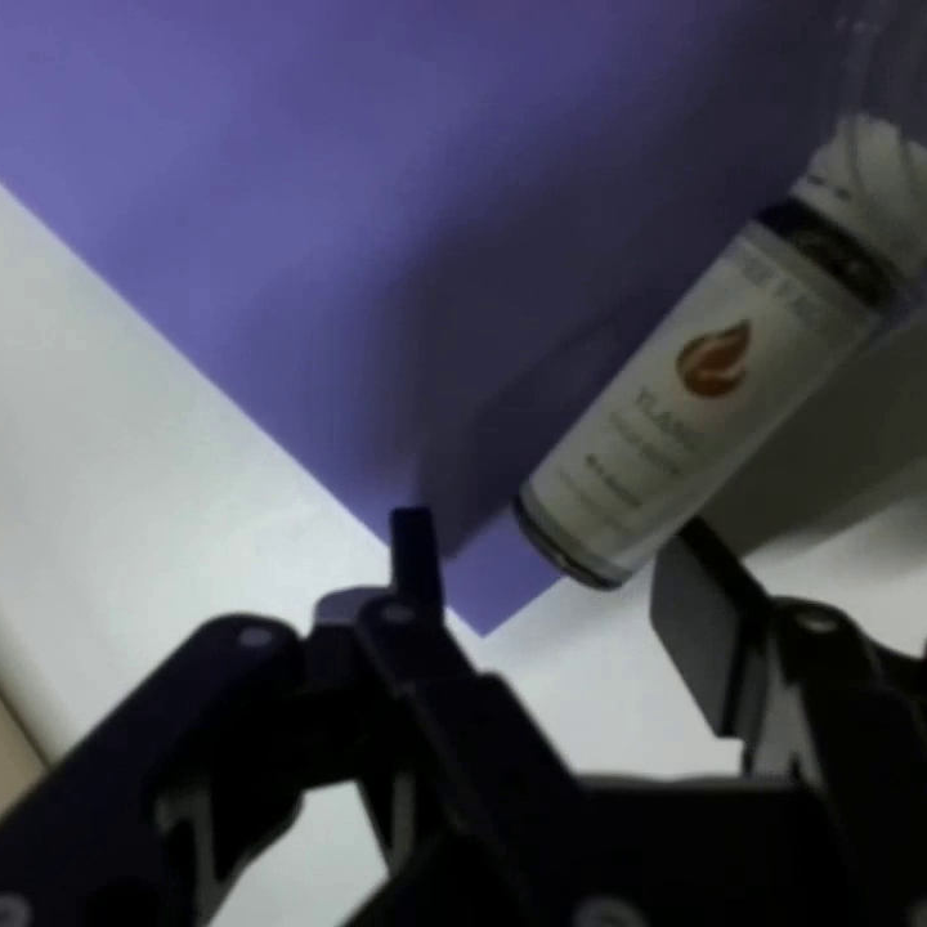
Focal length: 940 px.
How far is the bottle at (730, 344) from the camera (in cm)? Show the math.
Actual span ~ 2.3 cm
Endpoints: (681, 300), (798, 406)
Apparent span = sqrt((798 - 681)**2 + (406 - 300)**2) = 158 px
Distance from the camera = focal length * actual span / apparent span = 940 * 2.3 / 158 = 13.7 cm
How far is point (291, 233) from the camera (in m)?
0.168
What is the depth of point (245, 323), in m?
0.175
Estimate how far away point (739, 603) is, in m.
0.136
